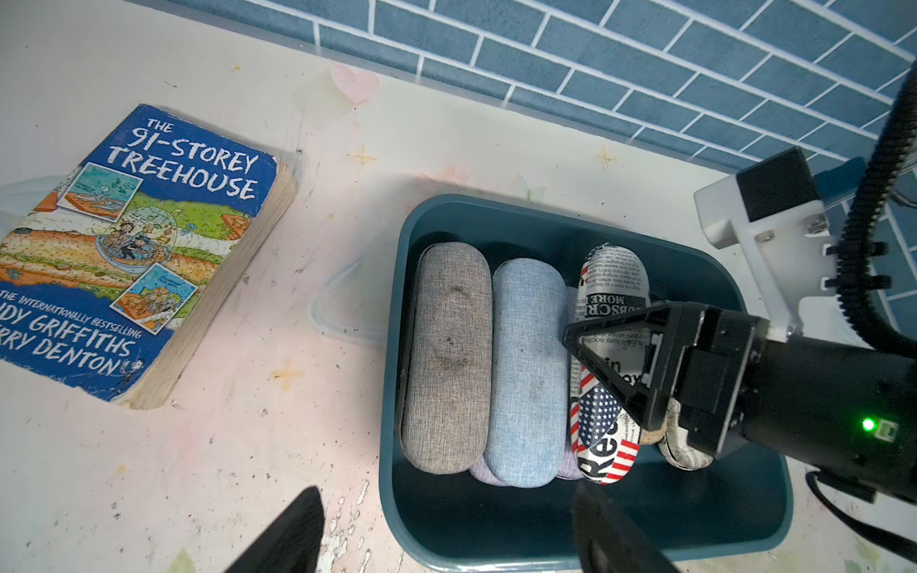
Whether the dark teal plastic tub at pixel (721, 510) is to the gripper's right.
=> Yes.
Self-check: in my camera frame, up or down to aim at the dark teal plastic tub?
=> Down.
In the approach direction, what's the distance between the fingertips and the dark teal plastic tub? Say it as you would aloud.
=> Twelve centimetres.
